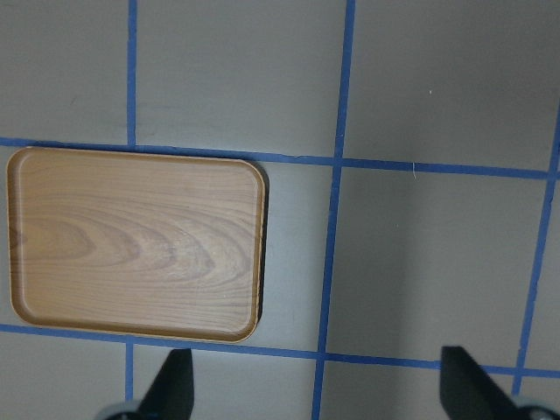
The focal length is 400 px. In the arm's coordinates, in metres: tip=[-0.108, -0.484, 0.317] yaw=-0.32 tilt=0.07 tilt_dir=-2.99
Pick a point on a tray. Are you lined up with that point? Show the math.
Tray: at (131, 242)
Going straight down, the gripper lands at: (309, 222)
Error right in the image ~ -0.216 m
Error up in the image ~ -0.025 m
Image right, in the arm's axes = (cos(yaw), sin(yaw)) = (cos(-0.32), sin(-0.32)) = (0.949, -0.315)
Image up, in the arm's axes = (-sin(yaw), cos(yaw)) = (0.315, 0.949)
Move = error right * image right + error up * image up = -0.216 * (0.949, -0.315) + (-0.025) * (0.315, 0.949) = (-0.213, 0.044) m
Target = tip + move = (-0.108, -0.484) + (-0.213, 0.044) = (-0.321, -0.440) m
Distance to move = sqrt((-0.213)**2 + 0.044**2) = 0.217 m
Lined up (within 0.02 m)? 0.217 >= 0.02, so no
